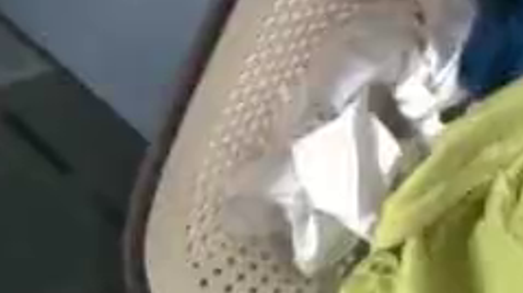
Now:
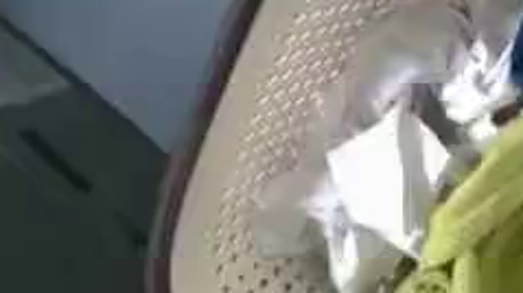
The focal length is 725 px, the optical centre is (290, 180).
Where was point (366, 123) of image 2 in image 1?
[326, 118]
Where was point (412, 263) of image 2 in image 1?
[366, 245]
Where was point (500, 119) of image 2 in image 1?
[447, 117]
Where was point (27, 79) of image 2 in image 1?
[10, 63]
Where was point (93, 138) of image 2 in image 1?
[72, 122]
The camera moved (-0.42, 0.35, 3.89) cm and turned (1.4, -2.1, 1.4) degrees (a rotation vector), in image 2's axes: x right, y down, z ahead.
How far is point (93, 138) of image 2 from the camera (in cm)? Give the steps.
Same point in image 1: (72, 122)
Lens distortion: small
Corrected for the turn = (72, 122) rotated by (-1.4, 2.1, -1.4) degrees = (100, 145)
Parallax in x = 100 - 93 = 7 px, too small to triangulate
Depth ≈ 59.8 cm
